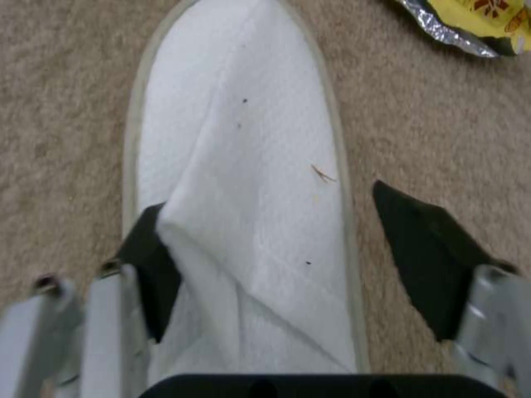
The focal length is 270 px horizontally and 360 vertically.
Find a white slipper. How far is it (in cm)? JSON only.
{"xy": [251, 140], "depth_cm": 11.3}
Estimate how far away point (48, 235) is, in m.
0.128
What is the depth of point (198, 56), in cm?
12.4
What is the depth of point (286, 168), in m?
0.118
